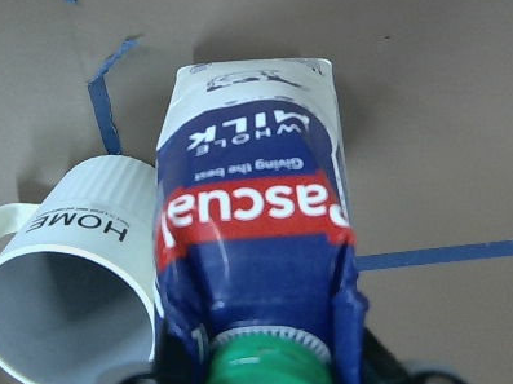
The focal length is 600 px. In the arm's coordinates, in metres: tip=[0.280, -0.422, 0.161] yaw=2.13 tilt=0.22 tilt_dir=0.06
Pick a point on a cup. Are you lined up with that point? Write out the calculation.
Cup: at (61, 304)
Spot straight below the gripper: (270, 129)
Error right in the image ~ -0.108 m
Error up in the image ~ -0.084 m
Image right, in the arm's axes = (cos(yaw), sin(yaw)) = (cos(2.13), sin(2.13)) = (-0.531, 0.848)
Image up, in the arm's axes = (-sin(yaw), cos(yaw)) = (-0.848, -0.531)
Move = error right * image right + error up * image up = -0.108 * (-0.531, 0.848) + (-0.084) * (-0.848, -0.531) = (0.129, -0.047) m
Target = tip + move = (0.280, -0.422) + (0.129, -0.047) = (0.409, -0.469) m
Distance to move = sqrt(0.129**2 + (-0.047)**2) = 0.137 m
Lined up (within 0.02 m)? 0.137 >= 0.02, so no
